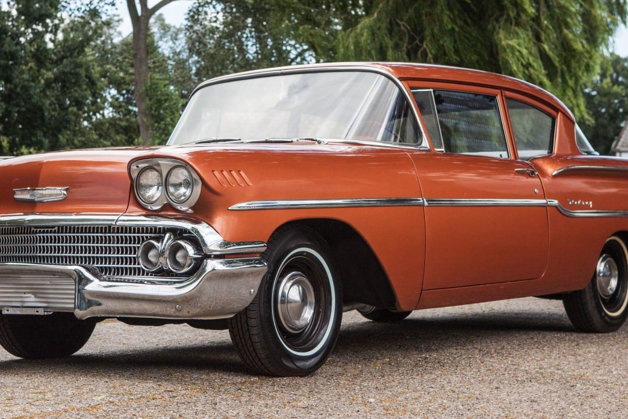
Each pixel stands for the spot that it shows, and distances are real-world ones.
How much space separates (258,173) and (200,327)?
0.80 metres

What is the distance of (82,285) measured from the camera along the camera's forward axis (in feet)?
15.6

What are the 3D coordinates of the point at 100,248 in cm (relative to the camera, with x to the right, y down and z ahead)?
(-99, 18, 483)

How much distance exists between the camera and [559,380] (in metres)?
5.57

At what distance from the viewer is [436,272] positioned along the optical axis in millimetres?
5887

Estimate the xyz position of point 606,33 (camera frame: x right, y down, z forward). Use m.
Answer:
(6.52, -3.93, 23.71)

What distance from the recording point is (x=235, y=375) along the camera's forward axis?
17.3 feet

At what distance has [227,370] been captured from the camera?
17.9 ft

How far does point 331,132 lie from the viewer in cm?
586

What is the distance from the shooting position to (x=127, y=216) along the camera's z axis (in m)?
4.74

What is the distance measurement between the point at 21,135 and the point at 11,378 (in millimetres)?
32585

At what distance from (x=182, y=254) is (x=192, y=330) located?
3.76 metres

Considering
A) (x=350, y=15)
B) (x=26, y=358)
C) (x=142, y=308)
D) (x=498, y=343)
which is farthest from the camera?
(x=350, y=15)

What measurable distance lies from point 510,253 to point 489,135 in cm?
80

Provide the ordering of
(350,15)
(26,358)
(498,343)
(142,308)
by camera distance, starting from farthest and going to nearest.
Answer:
1. (350,15)
2. (498,343)
3. (26,358)
4. (142,308)

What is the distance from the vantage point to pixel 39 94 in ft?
116

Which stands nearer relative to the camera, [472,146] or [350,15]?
[472,146]

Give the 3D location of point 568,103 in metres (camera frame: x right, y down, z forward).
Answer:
(5.44, -2.28, 22.80)

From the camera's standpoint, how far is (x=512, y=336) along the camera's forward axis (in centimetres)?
757

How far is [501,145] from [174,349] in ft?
8.16

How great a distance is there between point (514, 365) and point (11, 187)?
2.99m

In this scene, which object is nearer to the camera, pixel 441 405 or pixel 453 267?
pixel 441 405

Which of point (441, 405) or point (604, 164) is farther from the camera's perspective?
point (604, 164)
